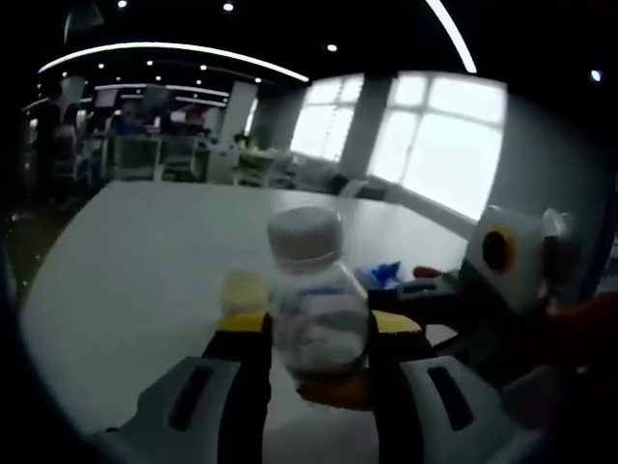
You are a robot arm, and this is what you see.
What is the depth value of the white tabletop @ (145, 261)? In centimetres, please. From the lens, the white tabletop @ (145, 261) is about 30.3 cm away.
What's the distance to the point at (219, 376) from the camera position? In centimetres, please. Along the camera's viewing axis, the point at (219, 376) is 5.3 cm out.
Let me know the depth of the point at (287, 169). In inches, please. The camera sees the point at (287, 169) at a depth of 110.1 in.
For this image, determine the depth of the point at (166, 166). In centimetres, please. The point at (166, 166) sits 221.0 cm from the camera.
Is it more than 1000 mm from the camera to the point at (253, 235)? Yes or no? No
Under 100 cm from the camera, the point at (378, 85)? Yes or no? No
